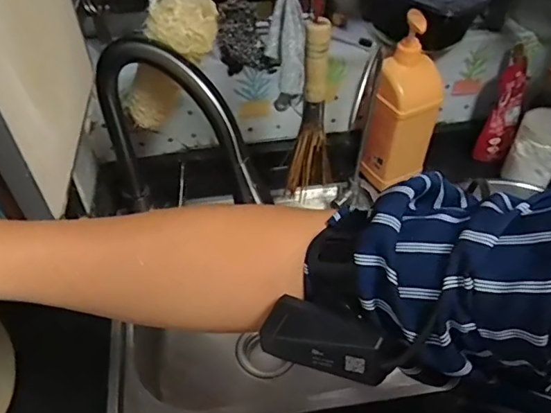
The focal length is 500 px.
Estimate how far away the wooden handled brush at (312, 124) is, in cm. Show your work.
Opposite edges: (310, 19), (308, 187)
Physical size across the line of sight ~ 21.6 cm
Size in the image = sqrt((310 - 308)**2 + (187 - 19)**2) = 168 px
Distance from the camera = focal length * physical size / size in the image = 500 * 21.6 / 168 = 64.3 cm
